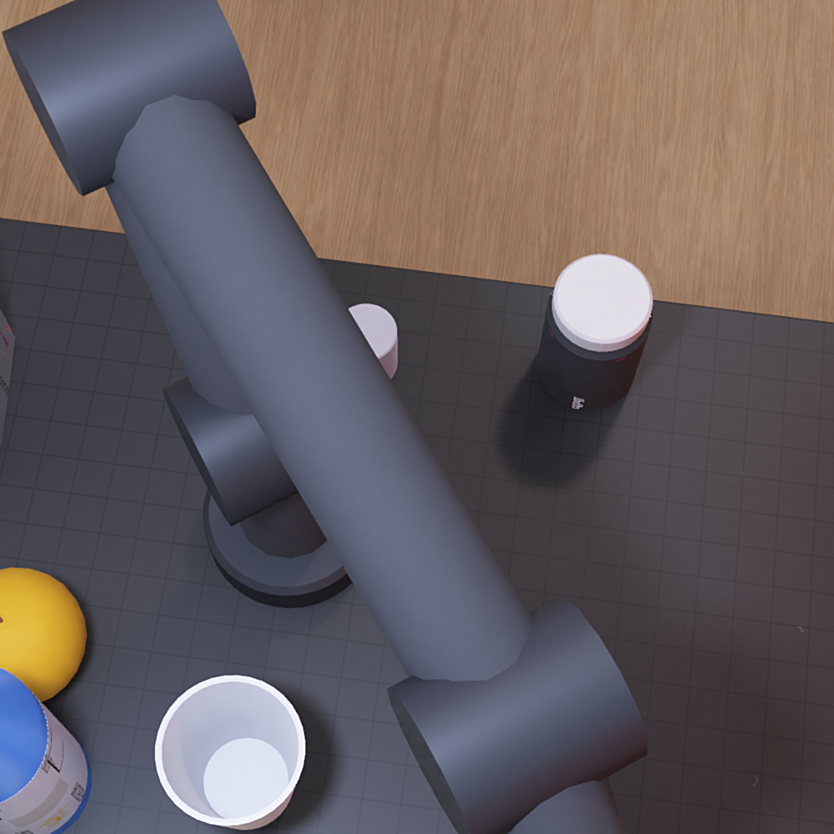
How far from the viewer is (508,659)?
68.7 centimetres

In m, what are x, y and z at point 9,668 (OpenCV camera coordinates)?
(-0.219, 0.135, 0.910)

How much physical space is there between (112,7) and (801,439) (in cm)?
52.5

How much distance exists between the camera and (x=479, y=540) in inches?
27.74

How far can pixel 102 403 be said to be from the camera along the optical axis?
1.037 metres

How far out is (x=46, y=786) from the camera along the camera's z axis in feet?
2.804

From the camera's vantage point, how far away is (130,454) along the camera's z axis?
1025mm

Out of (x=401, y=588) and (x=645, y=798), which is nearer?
(x=401, y=588)

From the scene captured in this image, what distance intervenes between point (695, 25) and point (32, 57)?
1.404 meters

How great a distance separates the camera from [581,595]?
99.4 cm

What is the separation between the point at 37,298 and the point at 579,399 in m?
0.345

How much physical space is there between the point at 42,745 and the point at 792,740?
16.60 inches

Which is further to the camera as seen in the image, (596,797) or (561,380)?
(561,380)

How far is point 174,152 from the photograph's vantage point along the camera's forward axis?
0.697 metres

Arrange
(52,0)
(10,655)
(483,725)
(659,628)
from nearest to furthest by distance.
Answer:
(483,725)
(10,655)
(659,628)
(52,0)

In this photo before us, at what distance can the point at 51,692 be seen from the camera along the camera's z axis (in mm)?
933

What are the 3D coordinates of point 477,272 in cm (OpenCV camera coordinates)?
(6.6, -15.8, 184.9)
